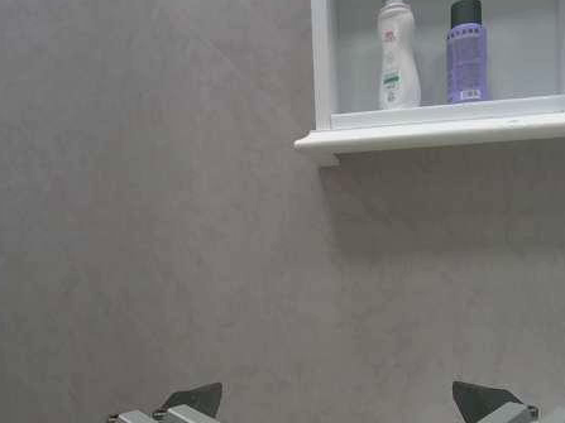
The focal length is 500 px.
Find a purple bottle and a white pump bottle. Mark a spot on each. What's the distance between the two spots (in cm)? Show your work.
Purple bottle: at (464, 53), depth ≈ 55.3 cm
White pump bottle: at (397, 44), depth ≈ 55.8 cm
Difference in the image plane ≈ 7.5 cm
Depth difference = 55.8 − 55.3 = 0.5 cm
Straight-line distance = √(difference in the image plane² + depth difference²) = √(7.5² + 0.5²) = 7.5 cm
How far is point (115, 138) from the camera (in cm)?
73.0
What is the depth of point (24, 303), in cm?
78.3
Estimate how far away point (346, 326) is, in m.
0.679
